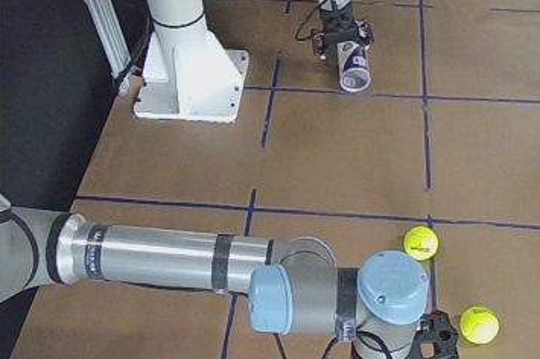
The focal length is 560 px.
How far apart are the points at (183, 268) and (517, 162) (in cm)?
91.3
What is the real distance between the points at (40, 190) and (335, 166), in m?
0.69
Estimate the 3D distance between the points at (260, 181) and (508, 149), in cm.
60.2
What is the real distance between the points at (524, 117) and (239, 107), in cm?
72.1
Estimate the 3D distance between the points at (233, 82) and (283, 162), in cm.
28.8
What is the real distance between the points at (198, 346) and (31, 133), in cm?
60.7
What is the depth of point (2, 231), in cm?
61.1
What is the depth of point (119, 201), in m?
1.26
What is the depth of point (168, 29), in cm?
128.8
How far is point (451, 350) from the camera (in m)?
0.71
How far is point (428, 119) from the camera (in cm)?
141.8
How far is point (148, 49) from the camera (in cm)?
140.3
